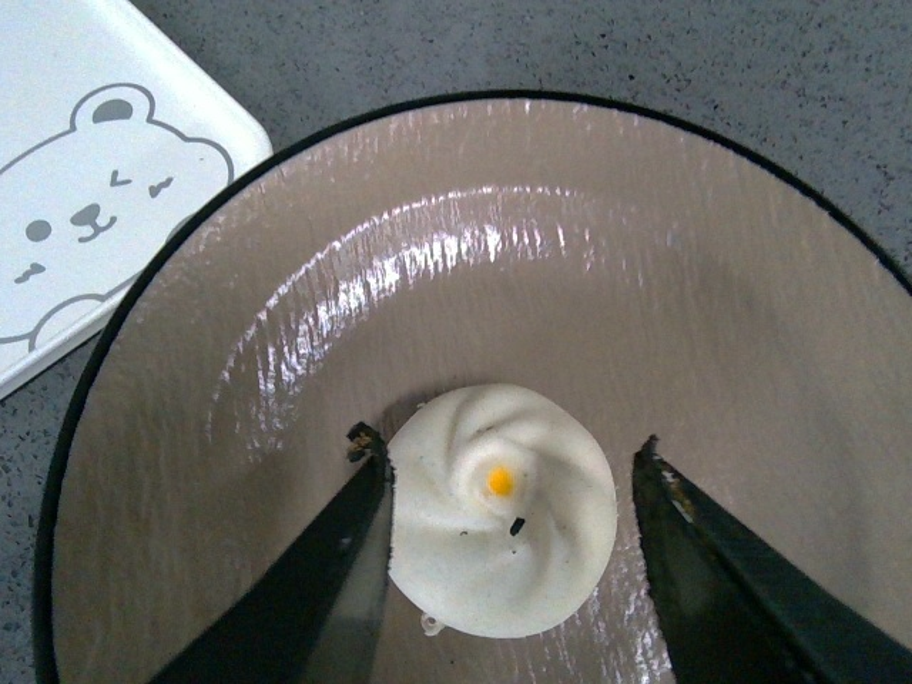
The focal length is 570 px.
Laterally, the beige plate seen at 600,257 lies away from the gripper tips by 1.3 inches to the right.
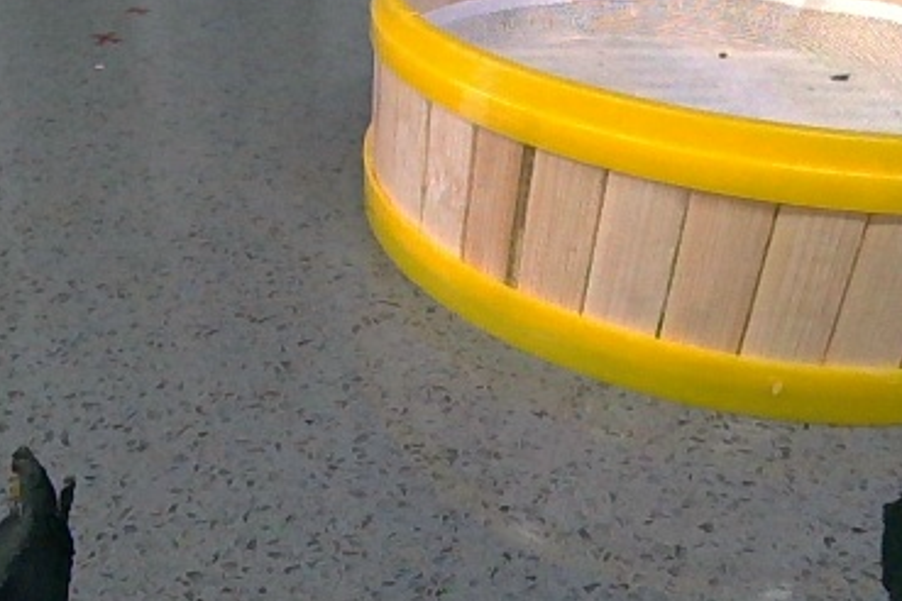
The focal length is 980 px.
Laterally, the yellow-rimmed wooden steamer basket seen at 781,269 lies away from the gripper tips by 2.9 inches to the right.
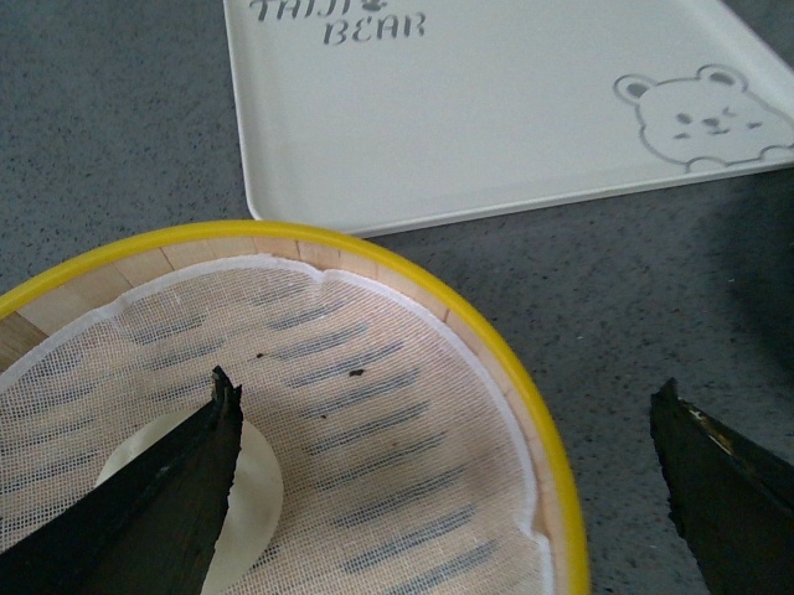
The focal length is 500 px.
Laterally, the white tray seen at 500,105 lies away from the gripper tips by 2.4 inches to the right.
